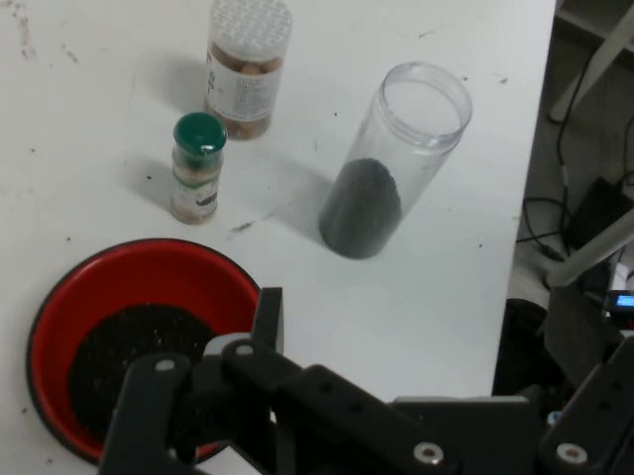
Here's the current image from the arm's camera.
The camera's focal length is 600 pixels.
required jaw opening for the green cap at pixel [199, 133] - 4 centimetres.
